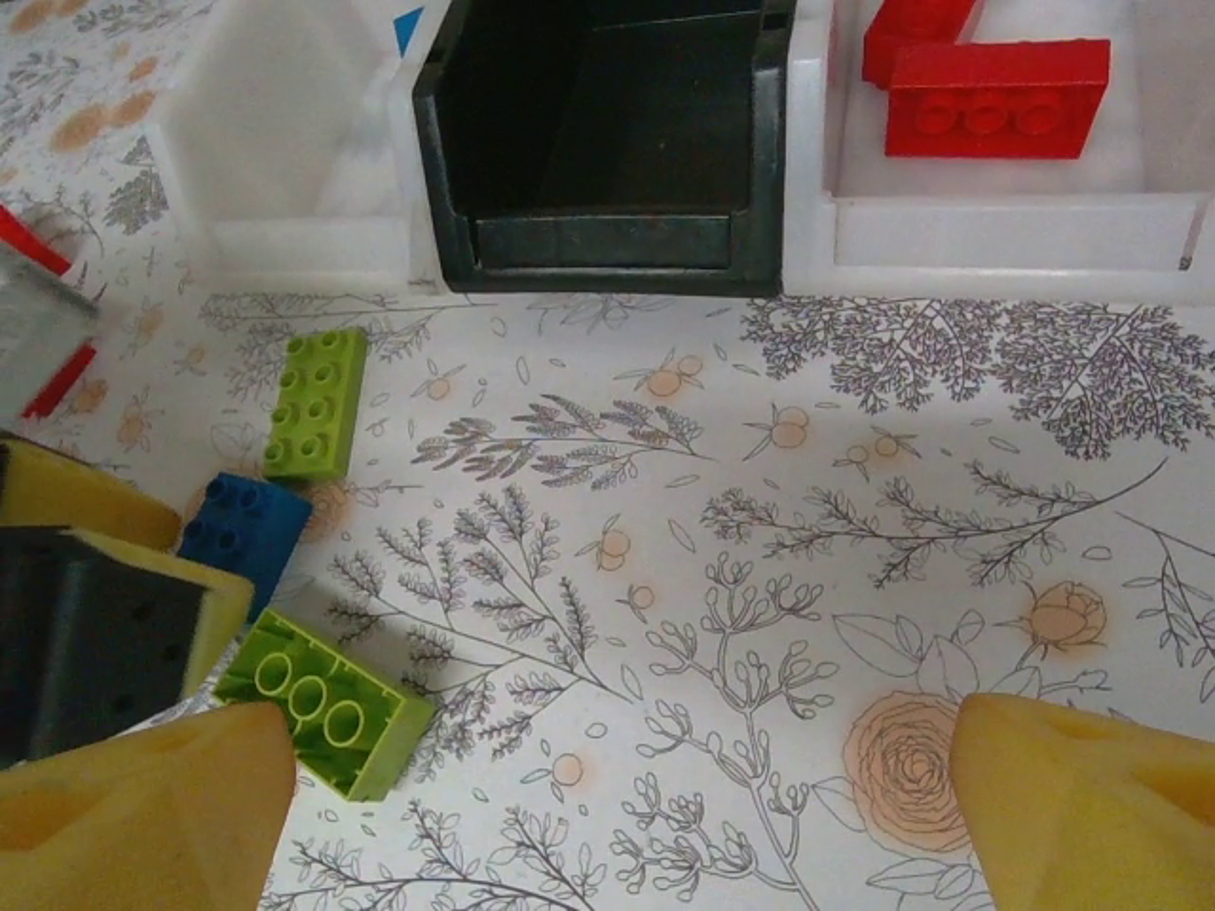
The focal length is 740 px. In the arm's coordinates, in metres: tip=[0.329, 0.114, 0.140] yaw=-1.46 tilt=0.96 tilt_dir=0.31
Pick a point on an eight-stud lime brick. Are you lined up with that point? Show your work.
Eight-stud lime brick: pixel (323, 378)
Spot straight below the gripper: (747, 795)
Gap right in the picture ~ -0.150 m
Gap up in the picture ~ 0.155 m
Picture right, in the arm's axes = (cos(yaw), sin(yaw)) = (cos(-1.46), sin(-1.46)) = (0.111, -0.994)
Picture up, in the arm's axes = (-sin(yaw), cos(yaw)) = (0.994, 0.111)
Move = gap right * picture right + gap up * picture up = -0.150 * (0.111, -0.994) + 0.155 * (0.994, 0.111) = (0.137, 0.166) m
Goal = tip + move = (0.329, 0.114) + (0.137, 0.166) = (0.466, 0.280) m
Distance to move = sqrt(0.137**2 + 0.166**2) = 0.215 m
Lined up (within 0.02 m)? 0.215 >= 0.02, so no
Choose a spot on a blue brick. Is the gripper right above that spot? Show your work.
Blue brick: pixel (247, 526)
Spot straight below the gripper: (747, 795)
Gap right in the picture ~ -0.164 m
Gap up in the picture ~ 0.090 m
Picture right, in the arm's axes = (cos(yaw), sin(yaw)) = (cos(-1.46), sin(-1.46)) = (0.111, -0.994)
Picture up, in the arm's axes = (-sin(yaw), cos(yaw)) = (0.994, 0.111)
Move = gap right * picture right + gap up * picture up = -0.164 * (0.111, -0.994) + 0.090 * (0.994, 0.111) = (0.071, 0.173) m
Goal = tip + move = (0.329, 0.114) + (0.071, 0.173) = (0.400, 0.287) m
Distance to move = sqrt(0.071**2 + 0.173**2) = 0.187 m
Lined up (within 0.02 m)? 0.187 >= 0.02, so no
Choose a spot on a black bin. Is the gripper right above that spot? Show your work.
Black bin: pixel (600, 133)
Spot straight below the gripper: (747, 795)
Gap right in the picture ~ -0.035 m
Gap up in the picture ~ 0.257 m
Picture right, in the arm's axes = (cos(yaw), sin(yaw)) = (cos(-1.46), sin(-1.46)) = (0.111, -0.994)
Picture up, in the arm's axes = (-sin(yaw), cos(yaw)) = (0.994, 0.111)
Move = gap right * picture right + gap up * picture up = -0.035 * (0.111, -0.994) + 0.257 * (0.994, 0.111) = (0.252, 0.063) m
Goal = tip + move = (0.329, 0.114) + (0.252, 0.063) = (0.581, 0.177) m
Distance to move = sqrt(0.252**2 + 0.063**2) = 0.260 m
Lined up (within 0.02 m)? 0.260 >= 0.02, so no
